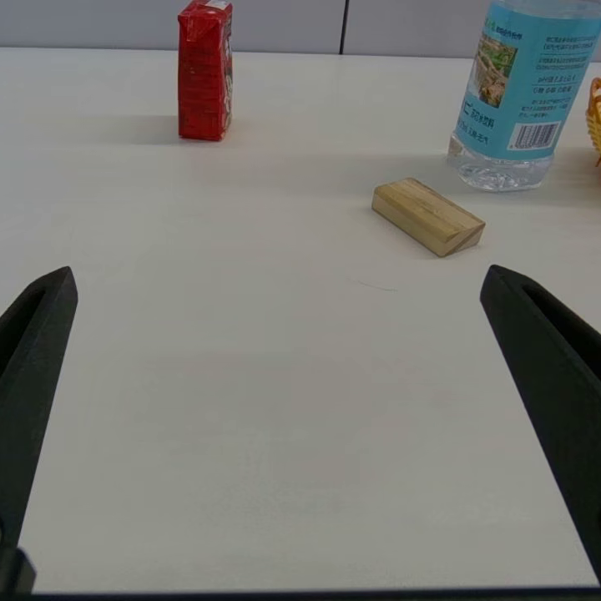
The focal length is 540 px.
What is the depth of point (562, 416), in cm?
9.1
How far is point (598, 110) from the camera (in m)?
0.35
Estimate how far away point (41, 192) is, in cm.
34.9
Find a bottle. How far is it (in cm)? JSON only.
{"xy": [540, 36], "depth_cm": 29.6}
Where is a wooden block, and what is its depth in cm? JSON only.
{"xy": [414, 207], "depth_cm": 31.2}
